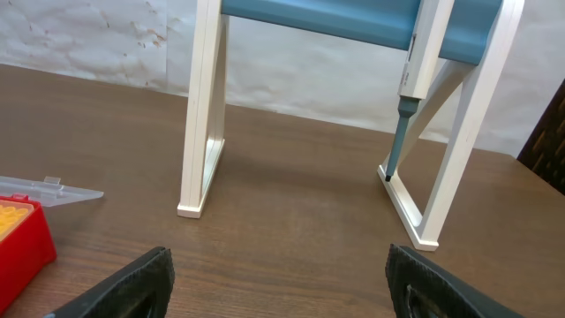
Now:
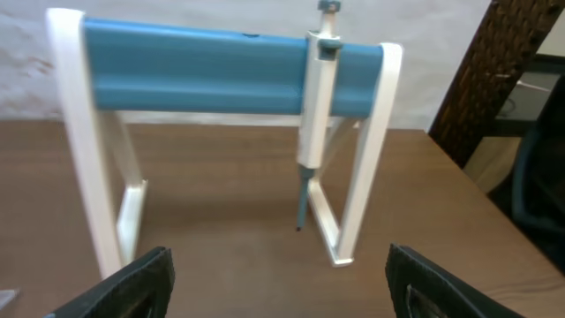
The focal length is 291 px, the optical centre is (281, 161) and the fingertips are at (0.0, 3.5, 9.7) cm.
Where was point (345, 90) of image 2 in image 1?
[457, 30]
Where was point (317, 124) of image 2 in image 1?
[430, 50]
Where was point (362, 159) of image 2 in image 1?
[464, 117]
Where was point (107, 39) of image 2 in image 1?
out of view
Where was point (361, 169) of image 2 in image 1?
[461, 129]
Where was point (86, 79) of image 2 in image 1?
out of view
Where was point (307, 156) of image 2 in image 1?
[413, 86]
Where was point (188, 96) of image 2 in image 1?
[305, 13]
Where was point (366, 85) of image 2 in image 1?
[481, 27]
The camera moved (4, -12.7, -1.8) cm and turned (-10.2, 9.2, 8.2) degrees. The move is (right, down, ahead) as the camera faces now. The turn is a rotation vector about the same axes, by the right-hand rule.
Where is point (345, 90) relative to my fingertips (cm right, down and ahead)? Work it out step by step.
In image 1: (457, 30)
Lens distortion: small
Without the rotation = (457, 30) rotated by (10.2, -9.2, -8.2) degrees = (389, -47)
Disparity in y = -47 - 90 = -137 px
Pixels from centre = -47 - 161 = -208 px
Depth = (focal length × move down - pixels from centre × move ahead) / disparity = (291 × (-12.7) - (-208) × (-1.8)) / (-137) = (-3695.7 - 374.4) / (-137) = -4070.1 / (-137) = 29.7 cm
Right of the camera = (x - centre x) × depth / focal length = (345 - 281) × 29.7 / 291 = 6.5 cm
Down from the camera = (y - centre y) × depth / focal length = (90 - 161) × 29.7 / 291 = -7.2 cm
From the fingertips = (right, down, depth) - fingertips = (6.5, -7.2, 29.7) - (0.0, 3.5, 9.7) = (6.5, -10.7, 20.0) cm
Would the fingertips close on that exact spot? no
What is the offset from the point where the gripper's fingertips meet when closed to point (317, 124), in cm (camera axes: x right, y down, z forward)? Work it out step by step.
In image 1: (430, 50)
Lens distortion: small
Without the rotation = (430, 50) rotated by (10.2, -9.2, -8.2) degrees = (365, -23)
Disparity in y = -23 - 124 = -147 px
Pixels from centre = -23 - 161 = -184 px
Depth = (focal length × move down - pixels from centre × move ahead) / disparity = (291 × (-12.7) - (-184) × (-1.8)) / (-147) = (-3695.7 - 331.2) / (-147) = -4026.9 / (-147) = 27.4 cm
Right of the camera = (x - centre x) × depth / focal length = (317 - 281) × 27.4 / 291 = 3.4 cm
Down from the camera = (y - centre y) × depth / focal length = (124 - 161) × 27.4 / 291 = -3.5 cm
From the fingertips = (right, down, depth) - fingertips = (3.4, -3.5, 27.4) - (0.0, 3.5, 9.7) = (3.4, -7.0, 17.7) cm
Would the fingertips close on that exact spot? no
